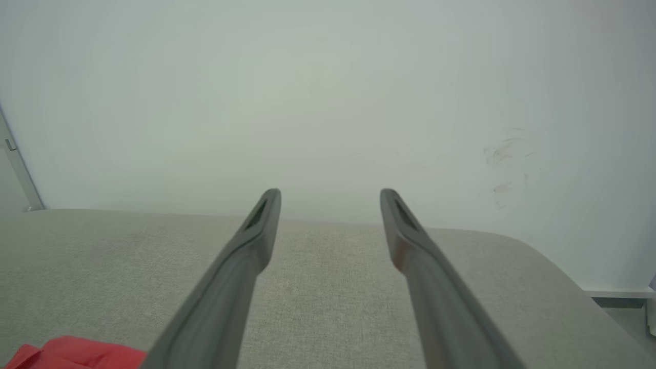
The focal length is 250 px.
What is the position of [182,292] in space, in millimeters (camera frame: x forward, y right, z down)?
(306, -179, 136)

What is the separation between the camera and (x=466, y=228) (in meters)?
0.64

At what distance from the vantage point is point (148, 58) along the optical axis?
1.881 ft

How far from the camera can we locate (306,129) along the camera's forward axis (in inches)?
23.44

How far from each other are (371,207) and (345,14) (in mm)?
441

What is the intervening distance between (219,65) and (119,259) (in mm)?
436

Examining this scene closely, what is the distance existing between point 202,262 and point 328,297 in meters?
0.19

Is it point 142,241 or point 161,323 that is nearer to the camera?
point 161,323

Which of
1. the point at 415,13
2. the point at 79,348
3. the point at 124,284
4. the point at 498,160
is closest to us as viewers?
the point at 79,348

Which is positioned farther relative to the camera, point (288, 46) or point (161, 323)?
point (288, 46)

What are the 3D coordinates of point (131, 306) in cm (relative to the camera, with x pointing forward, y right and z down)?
(28.3, -22.8, 14.5)

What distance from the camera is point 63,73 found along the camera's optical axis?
60.8cm

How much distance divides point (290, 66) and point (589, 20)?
2.011ft

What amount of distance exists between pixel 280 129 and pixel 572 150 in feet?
2.23

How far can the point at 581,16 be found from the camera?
0.46m

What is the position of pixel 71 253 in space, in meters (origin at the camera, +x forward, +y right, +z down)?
(0.371, -0.398, 0.110)

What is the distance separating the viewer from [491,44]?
496 millimetres

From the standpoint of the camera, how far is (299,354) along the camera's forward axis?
237 millimetres

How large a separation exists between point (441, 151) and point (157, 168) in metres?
0.74

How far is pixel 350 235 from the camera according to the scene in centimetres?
44.2

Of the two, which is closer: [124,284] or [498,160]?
[124,284]

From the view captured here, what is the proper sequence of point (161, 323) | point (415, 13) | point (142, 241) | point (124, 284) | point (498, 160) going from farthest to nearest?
point (498, 160) → point (415, 13) → point (142, 241) → point (124, 284) → point (161, 323)

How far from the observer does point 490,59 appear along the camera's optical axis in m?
0.51
